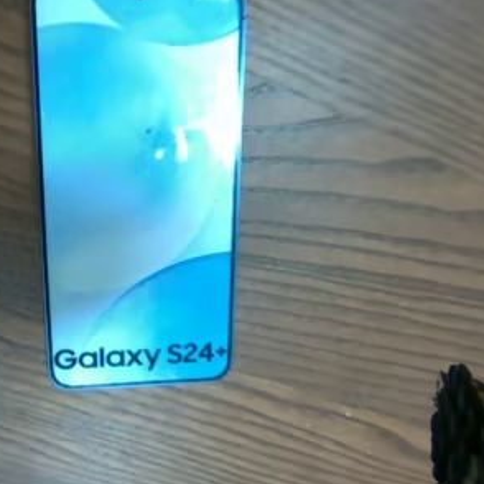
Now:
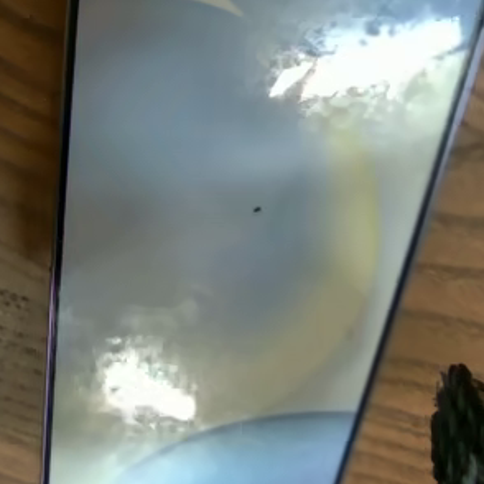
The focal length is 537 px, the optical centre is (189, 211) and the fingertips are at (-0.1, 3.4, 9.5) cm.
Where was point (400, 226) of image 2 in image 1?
[229, 135]
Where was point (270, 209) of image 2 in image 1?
[154, 134]
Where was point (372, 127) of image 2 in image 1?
[200, 81]
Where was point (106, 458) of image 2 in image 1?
[85, 312]
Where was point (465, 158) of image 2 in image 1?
[258, 92]
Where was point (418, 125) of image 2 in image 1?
[224, 77]
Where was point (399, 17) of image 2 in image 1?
[199, 20]
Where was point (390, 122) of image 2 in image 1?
[209, 77]
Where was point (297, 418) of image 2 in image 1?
[195, 261]
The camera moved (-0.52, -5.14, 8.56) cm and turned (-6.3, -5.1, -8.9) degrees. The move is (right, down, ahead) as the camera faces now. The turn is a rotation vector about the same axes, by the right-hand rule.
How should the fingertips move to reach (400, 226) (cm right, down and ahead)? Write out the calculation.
In image 1: (229, 135)
Lens distortion: small
With the camera's turn undone = (229, 135) rotated by (6.3, 5.1, 8.9) degrees = (295, 84)
Disparity in y = 84 - 226 = -142 px
Pixels from centre = 84 - 211 = -127 px
Depth = (focal length * move down - pixels from centre * move ahead) / disparity = (537 * (-5.14) - (-127) * 8.56) / (-142) = (-2760.18 - (-1087.12)) / (-142) = -1673.06 / (-142) = 11.8 cm
Right of the camera = (x - centre x) * depth / focal length = (400 - 189) * 11.8 / 537 = 4.6 cm
Down from the camera = (y - centre y) * depth / focal length = (226 - 211) * 11.8 / 537 = 0.3 cm
From the fingertips = (right, down, depth) - fingertips = (4.6, 0.3, 11.8) - (-0.1, 3.4, 9.5) = (4.7, -3.1, 2.3) cm
Would closing now pinch that exact spot? no
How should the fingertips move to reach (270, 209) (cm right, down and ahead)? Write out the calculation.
In image 1: (154, 134)
Lens distortion: small
With the camera's turn undone = (154, 134) rotated by (6.3, 5.1, 8.9) degrees = (219, 72)
Disparity in y = 72 - 209 = -137 px
Pixels from centre = 72 - 211 = -139 px
Depth = (focal length * move down - pixels from centre * move ahead) / disparity = (537 * (-5.14) - (-139) * 8.56) / (-137) = (-2760.18 - (-1189.84)) / (-137) = -1570.34 / (-137) = 11.5 cm
Right of the camera = (x - centre x) * depth / focal length = (270 - 189) * 11.5 / 537 = 1.7 cm
Down from the camera = (y - centre y) * depth / focal length = (209 - 211) * 11.5 / 537 = 0.0 cm
From the fingertips = (right, down, depth) - fingertips = (1.7, 0.0, 11.5) - (-0.1, 3.4, 9.5) = (1.8, -3.4, 2.0) cm
Would closing now pinch that exact spot? no
